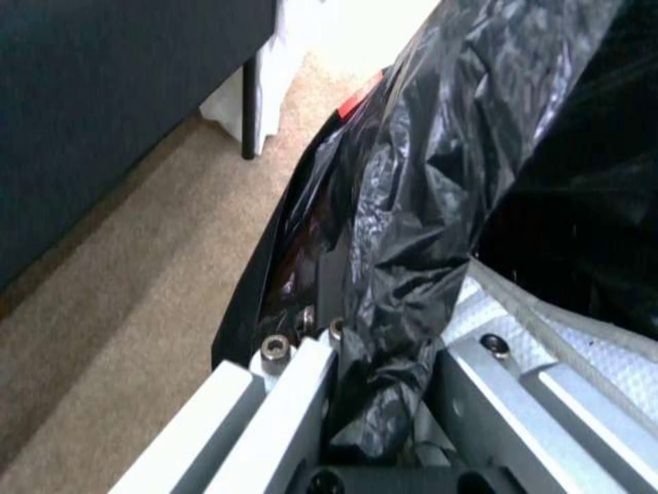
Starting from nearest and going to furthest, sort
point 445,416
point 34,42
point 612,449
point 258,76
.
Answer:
point 612,449 → point 445,416 → point 34,42 → point 258,76

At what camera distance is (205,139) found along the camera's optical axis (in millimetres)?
656

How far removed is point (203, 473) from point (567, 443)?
7.7 cm

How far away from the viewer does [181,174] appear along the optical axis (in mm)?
603

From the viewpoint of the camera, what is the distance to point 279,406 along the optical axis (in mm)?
79

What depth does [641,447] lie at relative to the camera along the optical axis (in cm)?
6.9

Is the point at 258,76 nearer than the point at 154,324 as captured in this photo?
No

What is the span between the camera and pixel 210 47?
1.339ft

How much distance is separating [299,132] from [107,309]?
1.436ft

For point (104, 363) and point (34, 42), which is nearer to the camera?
point (34, 42)

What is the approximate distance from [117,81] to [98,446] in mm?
311

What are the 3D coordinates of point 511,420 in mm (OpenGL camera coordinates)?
(41, -29, -75)

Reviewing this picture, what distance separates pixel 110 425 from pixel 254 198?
0.336 metres

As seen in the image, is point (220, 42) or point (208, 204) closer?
point (220, 42)

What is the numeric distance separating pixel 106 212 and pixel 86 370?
0.654 ft

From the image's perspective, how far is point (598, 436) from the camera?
7.2 centimetres

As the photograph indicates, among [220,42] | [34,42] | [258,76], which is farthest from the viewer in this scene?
[258,76]

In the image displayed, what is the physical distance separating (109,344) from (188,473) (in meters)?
0.463

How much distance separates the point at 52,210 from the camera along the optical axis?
0.977 ft

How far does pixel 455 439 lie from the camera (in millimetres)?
95

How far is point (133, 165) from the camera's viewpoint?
35.9 cm

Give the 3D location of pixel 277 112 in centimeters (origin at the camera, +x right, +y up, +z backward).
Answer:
(-9.9, 20.1, -66.3)

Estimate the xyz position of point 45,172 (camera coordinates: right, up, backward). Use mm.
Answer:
(-239, 48, -283)
